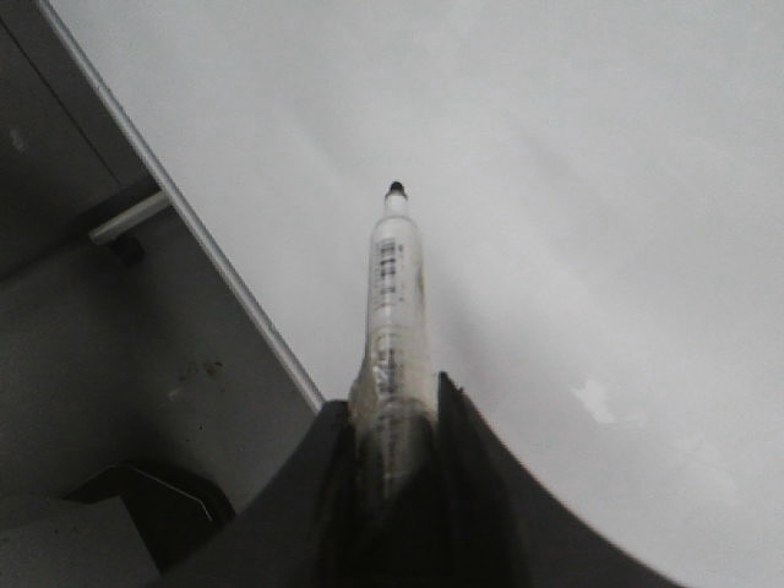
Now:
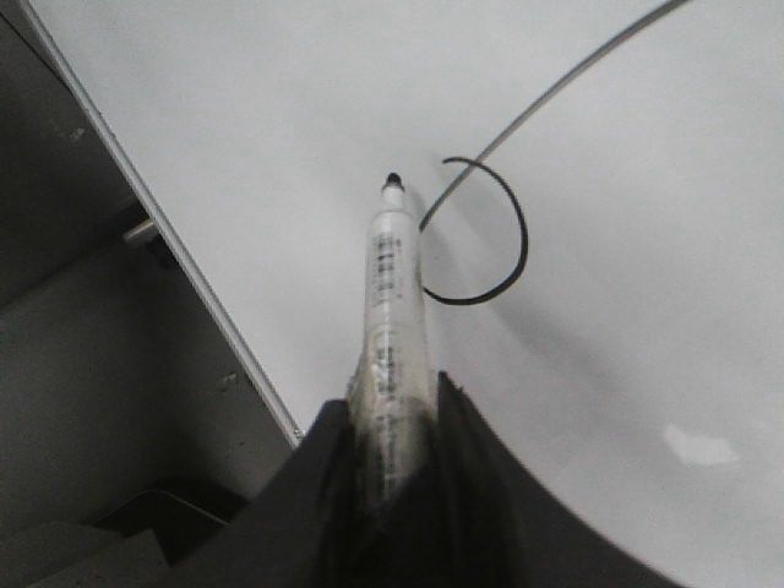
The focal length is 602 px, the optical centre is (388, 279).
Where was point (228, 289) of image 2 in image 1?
[220, 222]
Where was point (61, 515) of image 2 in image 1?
[23, 497]
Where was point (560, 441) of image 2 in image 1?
[463, 271]
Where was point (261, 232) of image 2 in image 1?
[252, 167]
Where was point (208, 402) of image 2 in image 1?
[169, 389]
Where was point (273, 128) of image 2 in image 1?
[267, 83]
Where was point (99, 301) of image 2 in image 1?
[62, 297]
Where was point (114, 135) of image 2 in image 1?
[122, 107]
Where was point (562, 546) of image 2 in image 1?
on the gripper
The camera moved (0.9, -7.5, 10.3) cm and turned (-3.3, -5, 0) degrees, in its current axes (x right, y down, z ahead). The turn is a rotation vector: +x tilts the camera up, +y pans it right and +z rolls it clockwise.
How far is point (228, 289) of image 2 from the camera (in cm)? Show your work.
Same point in image 1: (220, 222)
Lens distortion: small
Corrected for the turn = (220, 222) rotated by (3.3, 5, 0) degrees = (274, 188)
Shift in y = 188 - 289 = -101 px
Pixels from centre = 188 - 279 = -91 px
Depth = (focal length * move down - pixels from centre * move ahead) / shift = (602 * (-7.5) - (-91) * 10.3) / (-101) = (-4515 - (-937.3)) / (-101) = -3577.7 / (-101) = 35.4 cm
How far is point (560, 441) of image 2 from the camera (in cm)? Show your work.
Same point in image 1: (463, 271)
Lens distortion: small
Corrected for the turn = (463, 271) rotated by (3.3, 5, 0) degrees = (517, 236)
Shift in y = 236 - 441 = -205 px
Pixels from centre = 236 - 279 = -43 px
Depth = (focal length * move down - pixels from centre * move ahead) / shift = (602 * (-7.5) - (-43) * 10.3) / (-205) = (-4515 - (-442.9)) / (-205) = -4072.1 / (-205) = 19.9 cm
